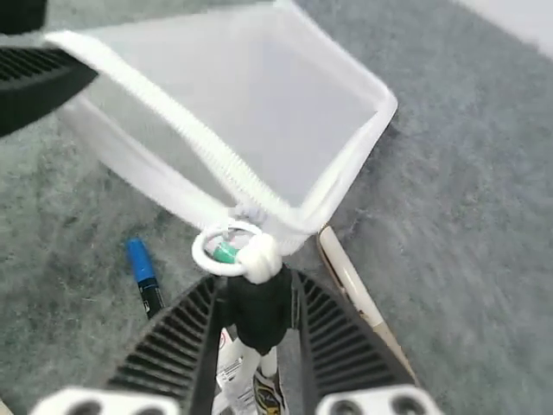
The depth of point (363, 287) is 8.7 in.
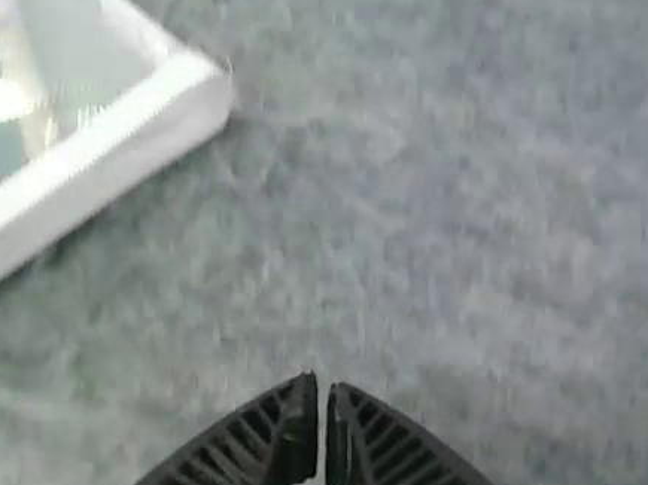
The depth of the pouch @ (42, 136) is 8.3 in.
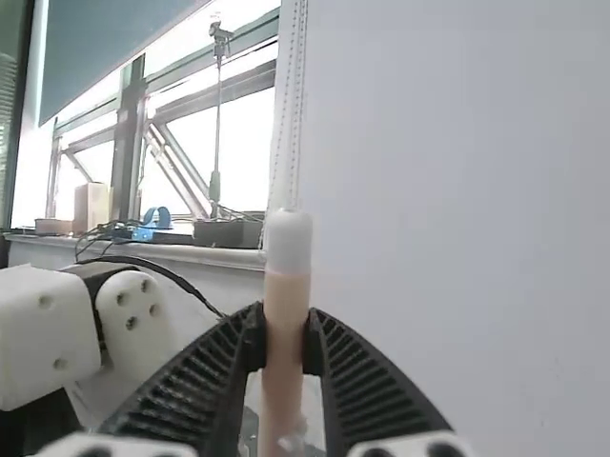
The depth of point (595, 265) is 14.4 in.
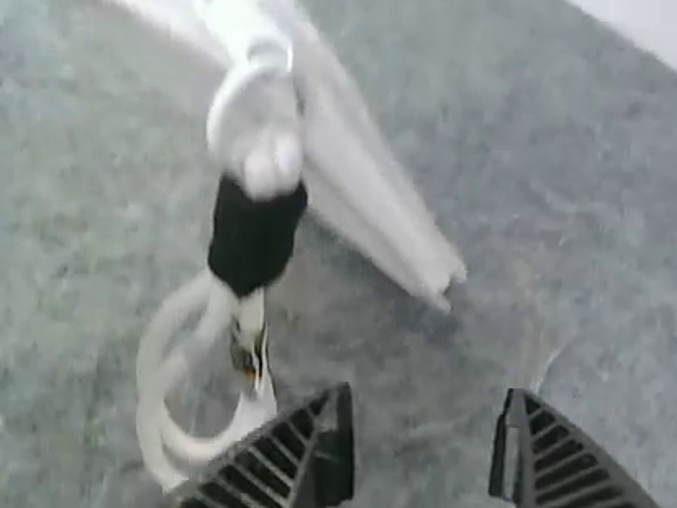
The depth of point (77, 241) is 12.2 in.
